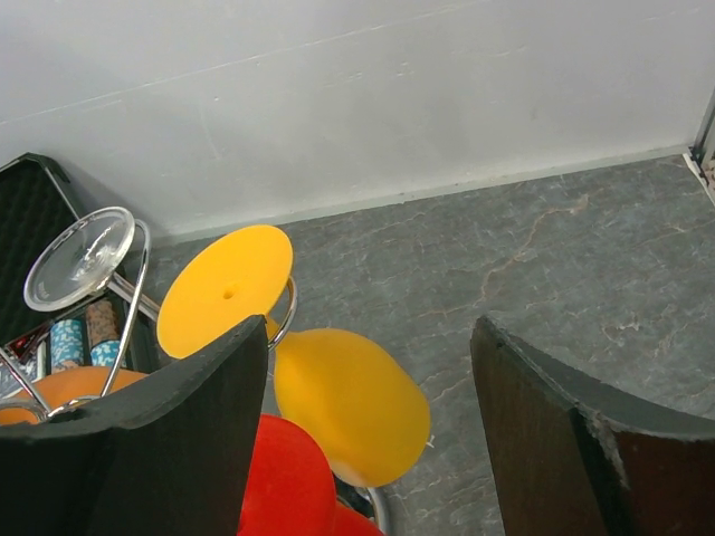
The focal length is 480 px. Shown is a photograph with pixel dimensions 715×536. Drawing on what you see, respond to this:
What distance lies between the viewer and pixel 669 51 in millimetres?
509

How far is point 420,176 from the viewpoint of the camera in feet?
2.203

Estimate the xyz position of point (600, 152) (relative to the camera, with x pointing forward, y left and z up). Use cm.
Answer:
(61.7, -31.7, 15.1)

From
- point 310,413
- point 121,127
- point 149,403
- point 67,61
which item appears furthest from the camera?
point 121,127

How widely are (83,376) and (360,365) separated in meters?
0.192

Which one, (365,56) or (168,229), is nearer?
(365,56)

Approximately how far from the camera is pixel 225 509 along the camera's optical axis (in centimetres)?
10.7

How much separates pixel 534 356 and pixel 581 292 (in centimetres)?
46.8

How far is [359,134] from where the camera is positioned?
0.618 m

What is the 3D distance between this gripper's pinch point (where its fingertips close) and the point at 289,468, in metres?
0.063

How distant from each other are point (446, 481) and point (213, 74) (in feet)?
1.663

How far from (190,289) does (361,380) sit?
107mm

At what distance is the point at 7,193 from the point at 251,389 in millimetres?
692

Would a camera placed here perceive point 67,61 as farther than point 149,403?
Yes

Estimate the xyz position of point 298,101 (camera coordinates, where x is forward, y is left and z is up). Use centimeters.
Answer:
(58.4, 7.0, 20.1)

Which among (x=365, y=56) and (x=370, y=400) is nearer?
(x=370, y=400)

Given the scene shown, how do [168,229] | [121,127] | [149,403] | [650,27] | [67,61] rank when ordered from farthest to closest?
[168,229] > [121,127] > [67,61] > [650,27] > [149,403]

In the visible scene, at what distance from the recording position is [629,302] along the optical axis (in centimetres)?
50.2

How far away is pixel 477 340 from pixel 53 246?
0.836 ft

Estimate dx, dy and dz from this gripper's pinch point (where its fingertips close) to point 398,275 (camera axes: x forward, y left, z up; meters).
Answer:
(0.458, -0.048, 0.008)

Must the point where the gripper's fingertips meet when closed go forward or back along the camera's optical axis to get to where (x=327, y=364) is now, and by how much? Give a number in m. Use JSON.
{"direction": "forward", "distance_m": 0.120}

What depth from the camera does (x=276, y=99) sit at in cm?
58.4

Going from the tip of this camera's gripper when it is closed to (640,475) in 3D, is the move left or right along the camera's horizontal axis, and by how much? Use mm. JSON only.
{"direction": "right", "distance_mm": 29}

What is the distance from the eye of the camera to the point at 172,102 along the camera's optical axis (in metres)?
0.593

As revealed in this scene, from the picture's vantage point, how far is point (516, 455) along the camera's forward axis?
0.333 feet

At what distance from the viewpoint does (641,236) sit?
53.9 cm

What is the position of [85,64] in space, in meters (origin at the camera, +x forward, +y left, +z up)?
(0.555, 0.308, 0.231)
